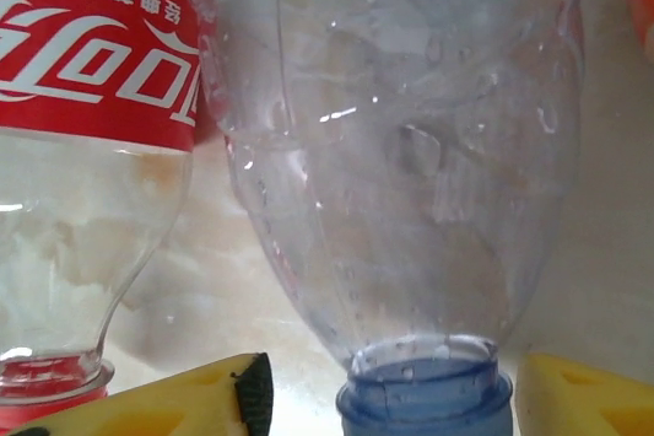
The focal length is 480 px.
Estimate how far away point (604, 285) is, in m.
0.11
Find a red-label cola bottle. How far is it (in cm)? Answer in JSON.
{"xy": [100, 62], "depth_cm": 10.2}
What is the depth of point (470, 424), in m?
0.08
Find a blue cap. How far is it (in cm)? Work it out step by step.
Location: (427, 423)
Edges: (342, 421), (512, 421)
Span in the image = 512 - 342 = 170 px
Physical span ~ 2.9 cm
Distance from the camera = focal length * physical span / span in the image = 480 * 2.9 / 170 = 8.2 cm
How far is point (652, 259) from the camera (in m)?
0.11
